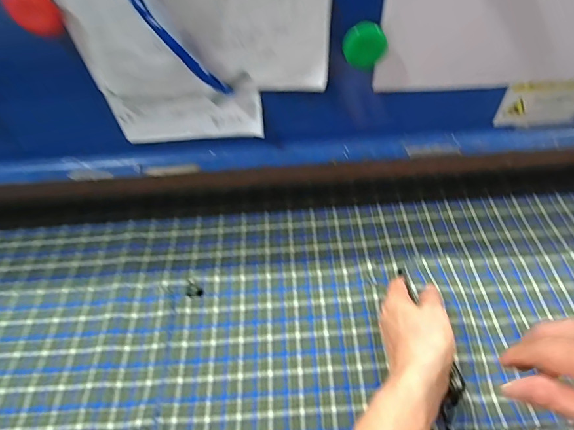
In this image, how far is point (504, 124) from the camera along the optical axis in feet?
1.375

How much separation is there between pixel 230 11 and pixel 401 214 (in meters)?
0.331

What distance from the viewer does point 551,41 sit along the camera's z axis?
34.3cm

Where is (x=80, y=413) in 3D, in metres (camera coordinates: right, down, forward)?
(-0.211, 0.205, 0.383)

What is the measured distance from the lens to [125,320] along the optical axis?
0.440 meters

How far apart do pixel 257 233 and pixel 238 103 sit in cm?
18.4

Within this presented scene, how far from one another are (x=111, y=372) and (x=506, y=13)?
1.738 ft

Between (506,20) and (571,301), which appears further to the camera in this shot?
(571,301)

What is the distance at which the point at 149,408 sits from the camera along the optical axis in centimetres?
37.9

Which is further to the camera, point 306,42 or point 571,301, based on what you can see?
point 571,301

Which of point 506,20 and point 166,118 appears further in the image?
point 166,118

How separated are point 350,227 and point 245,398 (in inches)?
9.79

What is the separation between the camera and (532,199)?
1.678ft

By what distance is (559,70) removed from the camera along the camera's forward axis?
1.210 feet

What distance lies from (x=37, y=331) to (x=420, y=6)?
0.536m

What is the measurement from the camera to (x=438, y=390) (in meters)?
0.308

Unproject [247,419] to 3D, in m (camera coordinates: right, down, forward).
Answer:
(-0.039, 0.207, 0.369)

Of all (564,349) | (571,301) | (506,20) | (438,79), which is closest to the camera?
(564,349)

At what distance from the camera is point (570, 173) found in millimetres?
535

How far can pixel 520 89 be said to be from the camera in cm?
38.6

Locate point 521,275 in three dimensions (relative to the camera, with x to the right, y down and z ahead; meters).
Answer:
(0.288, 0.074, 0.439)

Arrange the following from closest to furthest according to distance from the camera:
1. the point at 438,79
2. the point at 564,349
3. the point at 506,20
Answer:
the point at 564,349 → the point at 506,20 → the point at 438,79

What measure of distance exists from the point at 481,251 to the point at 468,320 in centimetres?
10.7
